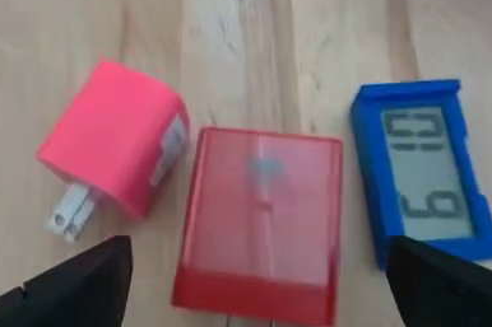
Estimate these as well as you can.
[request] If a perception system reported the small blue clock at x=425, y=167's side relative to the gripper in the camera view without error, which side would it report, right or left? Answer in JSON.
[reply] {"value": "right"}
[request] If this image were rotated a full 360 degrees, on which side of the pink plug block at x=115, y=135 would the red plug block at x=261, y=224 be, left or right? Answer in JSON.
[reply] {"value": "right"}
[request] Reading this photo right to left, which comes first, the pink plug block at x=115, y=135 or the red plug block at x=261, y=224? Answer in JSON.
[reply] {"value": "the red plug block"}
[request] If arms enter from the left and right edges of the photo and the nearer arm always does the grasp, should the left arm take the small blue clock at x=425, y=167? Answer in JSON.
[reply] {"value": "no"}
